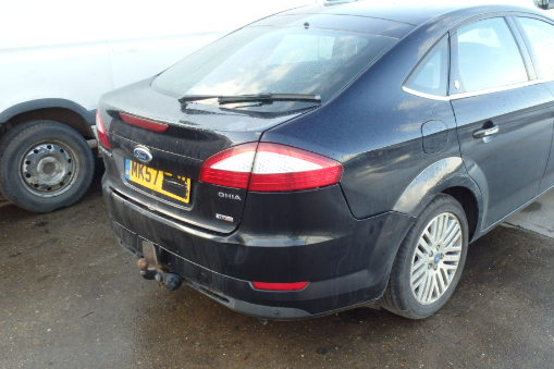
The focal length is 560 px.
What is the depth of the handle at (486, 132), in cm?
264.4
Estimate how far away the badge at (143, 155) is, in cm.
236.7
